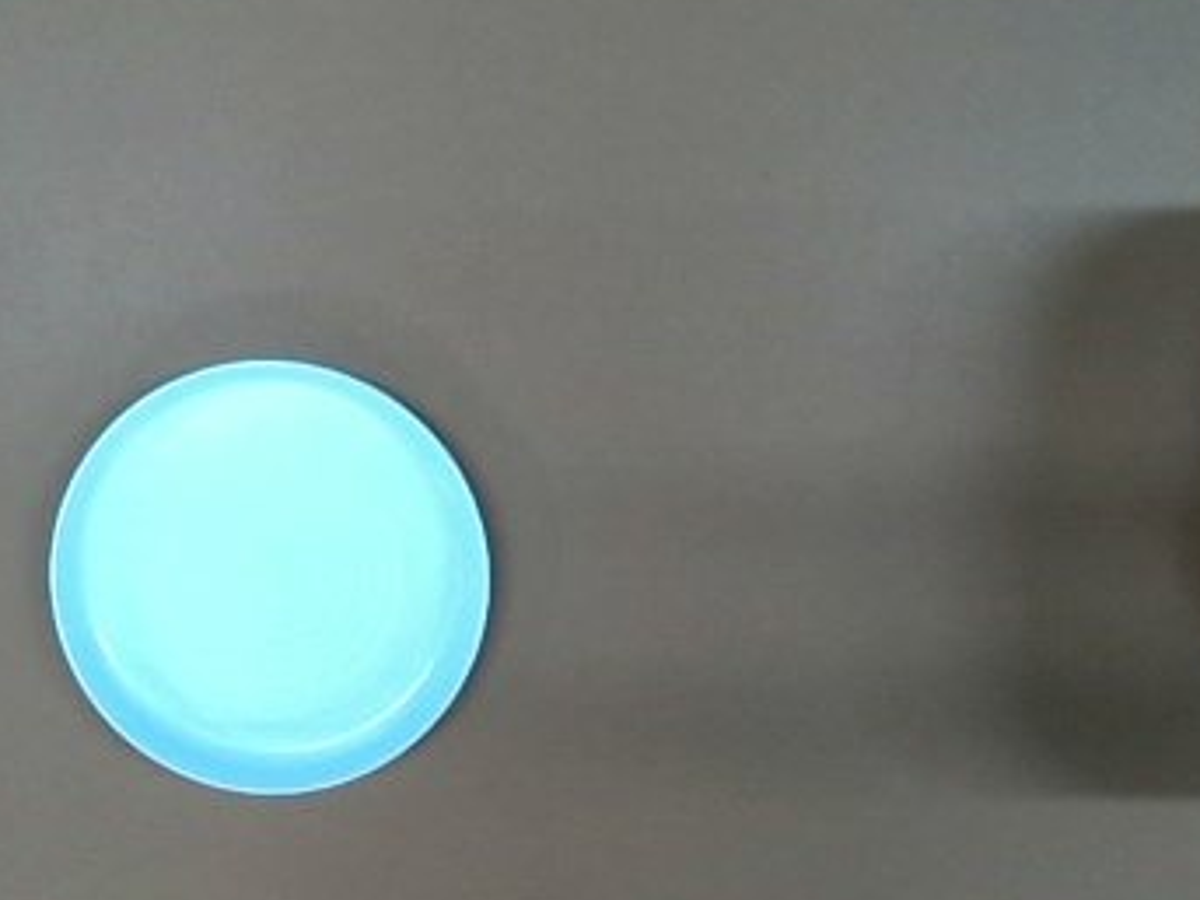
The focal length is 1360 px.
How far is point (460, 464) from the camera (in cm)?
58.5
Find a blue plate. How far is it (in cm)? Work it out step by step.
Pixel: (271, 565)
Opposite edges: (50, 577), (488, 577)
Apparent span = 488 - 50 = 438 px
Real span ≈ 18.7 cm
Distance from the camera = focal length × real span / apparent span = 1360 × 18.7 / 438 = 58.1 cm
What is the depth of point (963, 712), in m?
0.604
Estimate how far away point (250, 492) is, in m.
0.584
